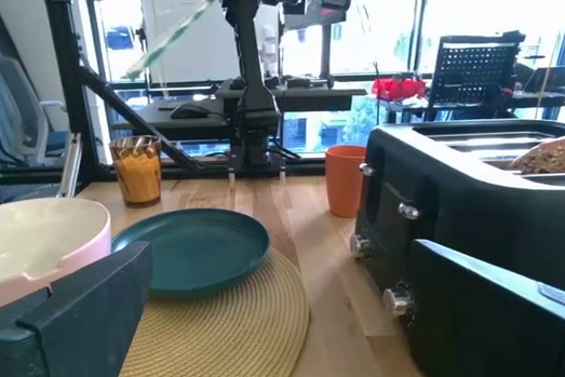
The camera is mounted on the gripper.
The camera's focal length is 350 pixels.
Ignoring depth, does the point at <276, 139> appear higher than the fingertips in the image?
Yes.
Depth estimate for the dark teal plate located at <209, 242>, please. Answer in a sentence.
The dark teal plate located at <209, 242> is at a depth of 47.7 cm.
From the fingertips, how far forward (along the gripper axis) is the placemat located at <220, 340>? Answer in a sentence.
Projected onto the approach axis, the distance from the fingertips to the placemat located at <220, 340> comes to 15.7 cm.
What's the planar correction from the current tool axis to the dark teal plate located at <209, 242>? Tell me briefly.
Go 6.9 cm to the left and 17.0 cm down.
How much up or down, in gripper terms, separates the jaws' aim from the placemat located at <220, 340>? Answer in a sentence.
Looking through the wrist camera, the vertical separation between the gripper's forward line and the placemat located at <220, 340> is 17.9 cm down.
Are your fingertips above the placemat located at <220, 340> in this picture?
Yes.
